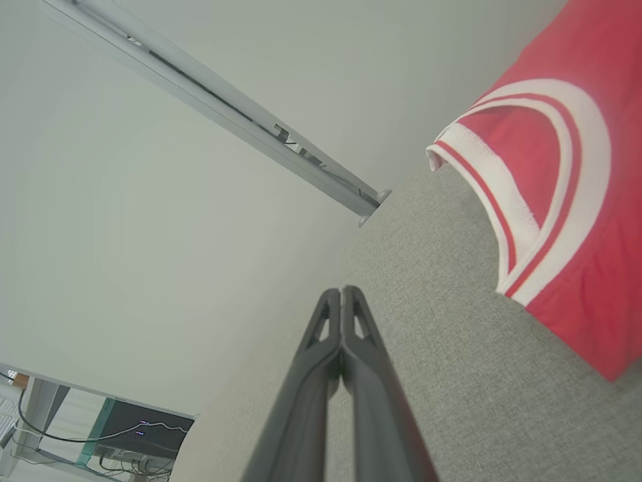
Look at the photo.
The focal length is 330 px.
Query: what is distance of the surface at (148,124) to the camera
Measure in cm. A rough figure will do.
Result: About 65 cm.
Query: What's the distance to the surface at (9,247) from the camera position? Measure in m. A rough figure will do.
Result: About 0.78 m.
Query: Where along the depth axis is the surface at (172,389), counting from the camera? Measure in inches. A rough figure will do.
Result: About 42 in.
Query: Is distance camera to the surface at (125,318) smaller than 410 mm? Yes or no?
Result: No.
